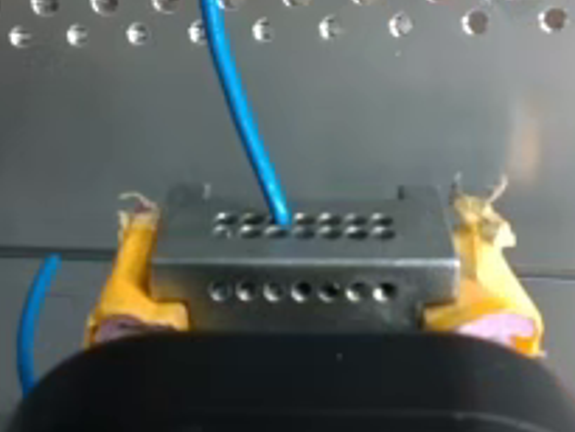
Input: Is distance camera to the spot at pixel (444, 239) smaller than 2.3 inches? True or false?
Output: False.
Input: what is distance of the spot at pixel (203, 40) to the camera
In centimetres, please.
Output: Its depth is about 27.3 centimetres.
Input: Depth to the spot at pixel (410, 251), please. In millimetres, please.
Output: About 118 millimetres.
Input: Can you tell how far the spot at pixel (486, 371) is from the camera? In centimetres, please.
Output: About 8.6 centimetres.
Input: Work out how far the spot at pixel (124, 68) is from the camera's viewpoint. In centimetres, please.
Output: Maybe 28.2 centimetres.
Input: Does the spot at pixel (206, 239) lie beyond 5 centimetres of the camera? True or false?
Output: True.
